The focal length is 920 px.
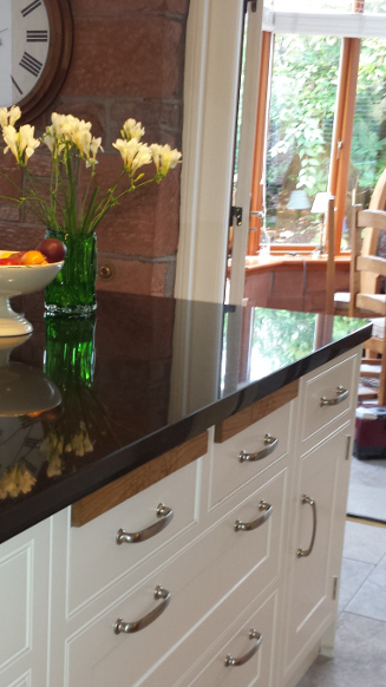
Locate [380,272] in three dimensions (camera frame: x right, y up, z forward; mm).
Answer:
(942, 356, 4706)

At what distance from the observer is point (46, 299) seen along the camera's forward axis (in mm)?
2004

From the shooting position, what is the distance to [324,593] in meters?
2.20

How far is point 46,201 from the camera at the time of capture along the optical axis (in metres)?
3.21

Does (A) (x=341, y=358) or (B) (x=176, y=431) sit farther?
(A) (x=341, y=358)

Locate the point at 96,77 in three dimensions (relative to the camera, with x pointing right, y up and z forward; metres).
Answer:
(-0.31, 0.84, 2.96)

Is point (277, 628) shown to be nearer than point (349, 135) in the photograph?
Yes

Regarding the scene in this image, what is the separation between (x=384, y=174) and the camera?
585 cm

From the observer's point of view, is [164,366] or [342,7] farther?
[342,7]

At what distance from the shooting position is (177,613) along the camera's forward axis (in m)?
1.38

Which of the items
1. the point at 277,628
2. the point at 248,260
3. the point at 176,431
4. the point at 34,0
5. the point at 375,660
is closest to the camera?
the point at 176,431

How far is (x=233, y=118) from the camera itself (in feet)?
10.0

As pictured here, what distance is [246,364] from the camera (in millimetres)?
1638

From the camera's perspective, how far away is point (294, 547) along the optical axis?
6.27 feet

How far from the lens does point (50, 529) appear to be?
1.00 m

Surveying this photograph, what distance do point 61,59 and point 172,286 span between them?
802 mm

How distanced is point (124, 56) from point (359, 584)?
1.79 metres

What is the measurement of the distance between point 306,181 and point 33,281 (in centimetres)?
512

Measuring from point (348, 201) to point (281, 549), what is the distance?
16.7 feet

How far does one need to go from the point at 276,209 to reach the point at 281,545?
15.8 feet

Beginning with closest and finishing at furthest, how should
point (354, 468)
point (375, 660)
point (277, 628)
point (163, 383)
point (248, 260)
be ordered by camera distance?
point (163, 383), point (277, 628), point (375, 660), point (354, 468), point (248, 260)

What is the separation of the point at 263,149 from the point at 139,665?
530cm

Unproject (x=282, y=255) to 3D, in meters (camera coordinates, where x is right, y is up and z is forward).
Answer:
(0.61, 0.60, 6.38)
